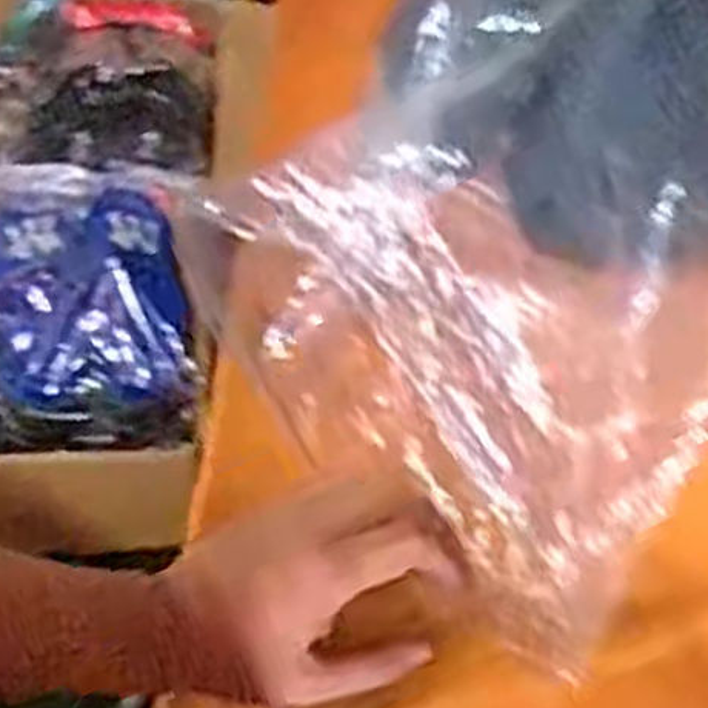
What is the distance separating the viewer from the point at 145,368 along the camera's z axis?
3.766ft

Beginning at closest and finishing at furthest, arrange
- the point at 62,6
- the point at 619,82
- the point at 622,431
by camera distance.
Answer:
1. the point at 619,82
2. the point at 622,431
3. the point at 62,6

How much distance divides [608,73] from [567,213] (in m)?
0.079

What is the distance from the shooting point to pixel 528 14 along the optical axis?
68.3 cm

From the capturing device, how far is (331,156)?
2.436ft

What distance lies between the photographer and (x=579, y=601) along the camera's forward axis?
0.776 metres

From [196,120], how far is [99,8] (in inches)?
7.25

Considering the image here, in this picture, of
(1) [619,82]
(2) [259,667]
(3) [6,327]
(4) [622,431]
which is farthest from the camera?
(3) [6,327]

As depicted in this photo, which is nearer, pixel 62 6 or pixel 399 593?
pixel 399 593

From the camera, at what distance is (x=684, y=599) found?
791 mm

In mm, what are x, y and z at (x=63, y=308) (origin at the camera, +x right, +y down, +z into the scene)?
(-270, -42, 1134)

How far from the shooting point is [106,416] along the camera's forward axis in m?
1.158

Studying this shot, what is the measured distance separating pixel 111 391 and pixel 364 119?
505mm

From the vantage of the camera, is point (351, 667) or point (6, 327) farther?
point (6, 327)

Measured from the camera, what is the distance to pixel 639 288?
718 millimetres

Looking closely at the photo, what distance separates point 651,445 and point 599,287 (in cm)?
10.8

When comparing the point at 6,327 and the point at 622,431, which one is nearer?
the point at 622,431

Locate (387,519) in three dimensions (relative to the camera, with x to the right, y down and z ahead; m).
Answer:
(0.015, 0.079, 0.612)

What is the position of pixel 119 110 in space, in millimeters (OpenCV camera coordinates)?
(-251, -261, 1296)

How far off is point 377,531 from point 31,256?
65.7cm

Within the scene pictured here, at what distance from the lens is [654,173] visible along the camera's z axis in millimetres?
702

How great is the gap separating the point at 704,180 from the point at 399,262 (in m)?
0.206

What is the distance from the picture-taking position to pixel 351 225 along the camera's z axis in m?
0.641
